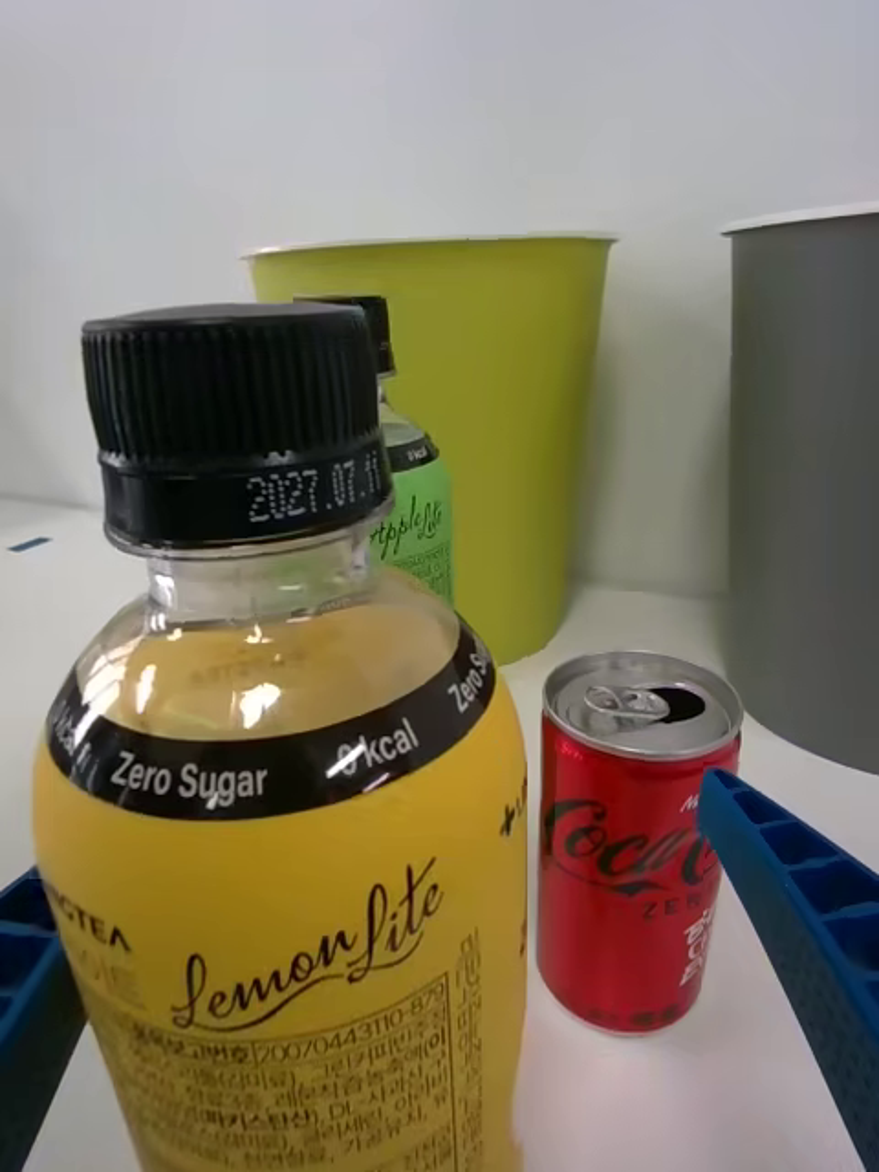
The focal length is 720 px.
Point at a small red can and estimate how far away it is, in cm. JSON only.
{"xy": [627, 898], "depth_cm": 19.0}
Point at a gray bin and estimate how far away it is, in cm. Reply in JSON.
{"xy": [804, 449], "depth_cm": 29.2}
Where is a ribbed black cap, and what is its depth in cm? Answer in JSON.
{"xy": [187, 425], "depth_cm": 8.9}
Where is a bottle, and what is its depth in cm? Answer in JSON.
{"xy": [282, 845], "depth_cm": 8.9}
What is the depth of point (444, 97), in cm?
45.4
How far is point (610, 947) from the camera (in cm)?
19.9
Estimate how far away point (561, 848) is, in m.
0.20
